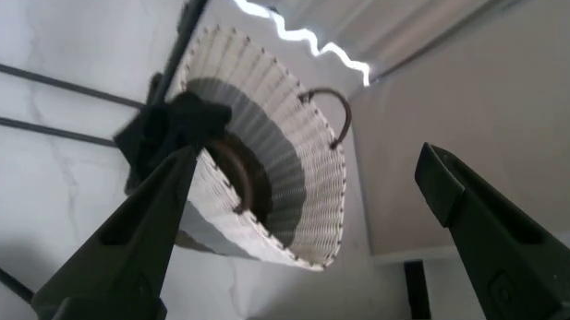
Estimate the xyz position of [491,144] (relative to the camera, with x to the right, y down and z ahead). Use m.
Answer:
(0.695, -0.053, 1.001)

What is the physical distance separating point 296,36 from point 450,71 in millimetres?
699

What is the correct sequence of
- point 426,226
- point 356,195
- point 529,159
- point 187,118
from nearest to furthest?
point 187,118, point 529,159, point 426,226, point 356,195

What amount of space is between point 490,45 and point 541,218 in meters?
0.627

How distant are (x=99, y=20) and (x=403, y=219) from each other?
127.2 cm

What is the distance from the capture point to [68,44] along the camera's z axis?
865mm

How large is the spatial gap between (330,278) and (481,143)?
2.343ft

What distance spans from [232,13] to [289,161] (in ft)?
2.630

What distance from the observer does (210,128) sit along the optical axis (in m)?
0.453

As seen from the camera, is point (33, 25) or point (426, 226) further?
point (426, 226)

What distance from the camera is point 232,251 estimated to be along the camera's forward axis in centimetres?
67.2

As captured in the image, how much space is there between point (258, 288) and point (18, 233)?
632 millimetres

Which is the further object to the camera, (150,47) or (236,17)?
(236,17)

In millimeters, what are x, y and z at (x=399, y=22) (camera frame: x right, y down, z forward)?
(523, -628, 1360)

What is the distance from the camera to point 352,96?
152.1cm

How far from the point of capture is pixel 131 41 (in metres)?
0.980

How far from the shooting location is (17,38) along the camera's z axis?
797 mm

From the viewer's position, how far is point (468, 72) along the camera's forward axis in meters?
1.112

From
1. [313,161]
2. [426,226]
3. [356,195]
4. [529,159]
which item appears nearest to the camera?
[313,161]

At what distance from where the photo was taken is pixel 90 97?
84.9cm

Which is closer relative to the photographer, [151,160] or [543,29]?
[151,160]

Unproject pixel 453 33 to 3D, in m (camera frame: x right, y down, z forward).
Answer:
(0.719, -0.541, 1.269)

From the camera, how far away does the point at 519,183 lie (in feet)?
3.003
